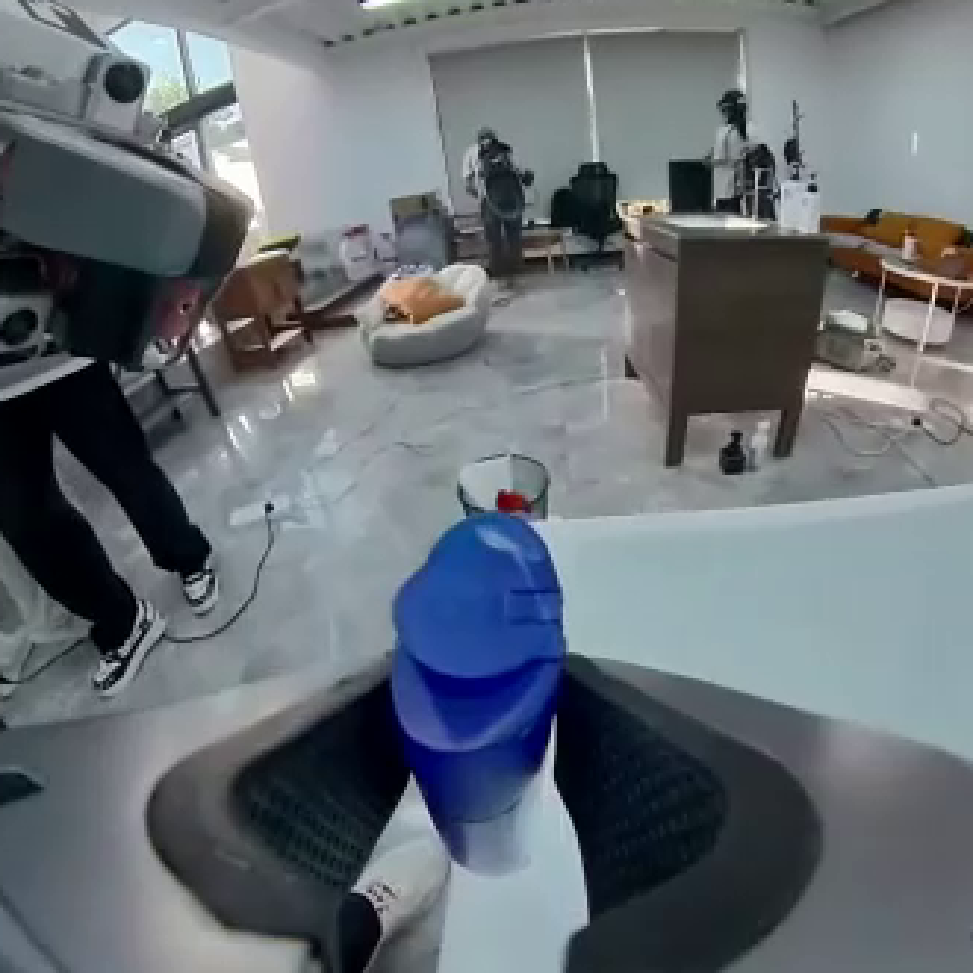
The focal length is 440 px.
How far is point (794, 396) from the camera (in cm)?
127.8
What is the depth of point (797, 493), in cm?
125.3
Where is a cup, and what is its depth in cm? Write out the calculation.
Location: (499, 487)
Opposite edges: (458, 479), (550, 487)
Apparent span = √((550 − 458)² + (487 − 479)²) = 92 px
Actual span ≈ 24.3 cm
Depth = focal length × actual span ÷ apparent span = 440 × 24.3 ÷ 92 = 116.2 cm
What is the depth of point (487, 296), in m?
2.728
